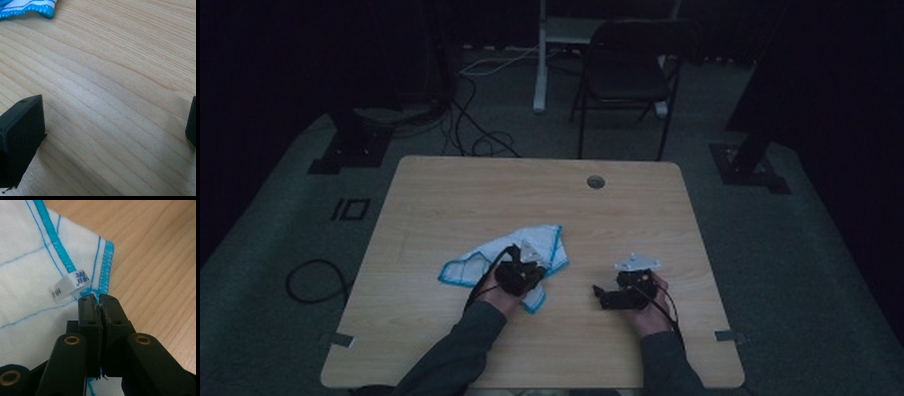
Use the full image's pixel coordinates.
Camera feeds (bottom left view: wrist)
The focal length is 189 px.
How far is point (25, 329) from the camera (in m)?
0.122
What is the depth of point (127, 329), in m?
0.076
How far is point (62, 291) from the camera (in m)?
0.125
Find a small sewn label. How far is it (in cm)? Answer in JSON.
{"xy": [67, 287], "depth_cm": 12.3}
